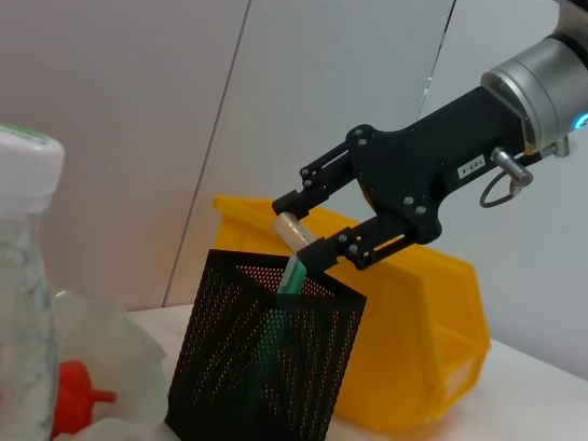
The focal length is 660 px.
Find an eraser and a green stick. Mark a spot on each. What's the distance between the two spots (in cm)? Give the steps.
Eraser: pixel (287, 230), depth ≈ 39.2 cm
Green stick: pixel (295, 275), depth ≈ 39.7 cm
Gap across the image ≈ 2.8 cm
Depth gap = 39.7 − 39.2 = 0.5 cm
Distance = √(gap across the image² + depth gap²) = √(2.8² + 0.5²) = 2.8 cm
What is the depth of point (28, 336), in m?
0.171
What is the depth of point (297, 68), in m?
0.658
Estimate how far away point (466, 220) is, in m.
0.899
